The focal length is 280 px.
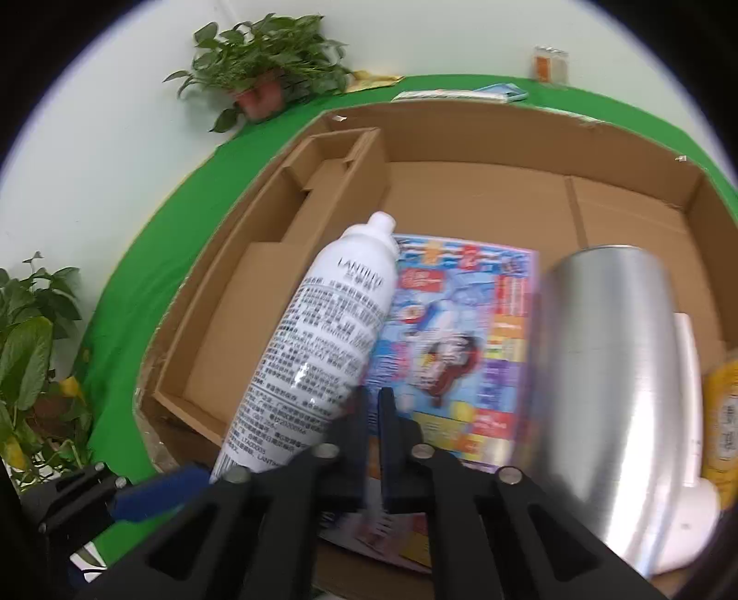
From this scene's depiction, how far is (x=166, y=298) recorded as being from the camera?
12.10 inches

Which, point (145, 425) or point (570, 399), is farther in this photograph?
point (145, 425)

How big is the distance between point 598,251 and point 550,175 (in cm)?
20.4

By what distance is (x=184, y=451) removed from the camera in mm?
133

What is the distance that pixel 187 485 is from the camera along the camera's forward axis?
9.5cm

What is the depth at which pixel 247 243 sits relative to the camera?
214 mm

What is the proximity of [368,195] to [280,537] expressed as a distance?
24.6 cm

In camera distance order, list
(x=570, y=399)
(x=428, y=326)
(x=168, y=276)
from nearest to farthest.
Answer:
(x=570, y=399), (x=428, y=326), (x=168, y=276)

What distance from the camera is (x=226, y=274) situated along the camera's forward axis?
199 mm

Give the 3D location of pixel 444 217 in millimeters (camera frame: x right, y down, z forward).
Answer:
(66, -86, 231)

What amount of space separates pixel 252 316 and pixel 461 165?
0.259 metres

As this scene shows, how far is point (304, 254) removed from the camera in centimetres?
17.3

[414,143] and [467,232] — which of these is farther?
[414,143]

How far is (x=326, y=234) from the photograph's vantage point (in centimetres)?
18.6

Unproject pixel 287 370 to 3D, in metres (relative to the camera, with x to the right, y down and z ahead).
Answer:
(-0.035, 0.023, 0.114)

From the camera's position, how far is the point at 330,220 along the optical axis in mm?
187

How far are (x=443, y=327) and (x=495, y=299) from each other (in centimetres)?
3.5
